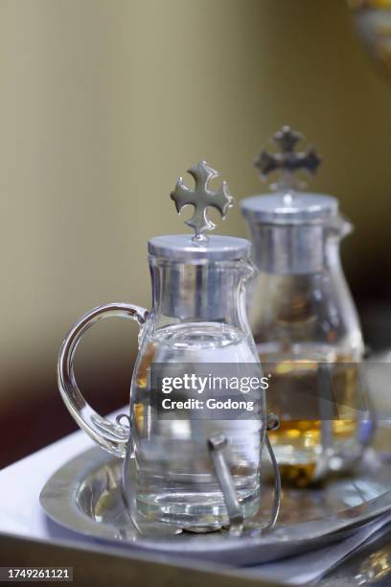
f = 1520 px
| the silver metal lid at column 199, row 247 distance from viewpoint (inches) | 22.3 |
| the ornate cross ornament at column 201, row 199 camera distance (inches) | 23.2 |
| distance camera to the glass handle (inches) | 23.5 |
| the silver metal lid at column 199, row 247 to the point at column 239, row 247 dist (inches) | 0.6 |
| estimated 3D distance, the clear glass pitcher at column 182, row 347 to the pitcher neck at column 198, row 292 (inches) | 0.9 |
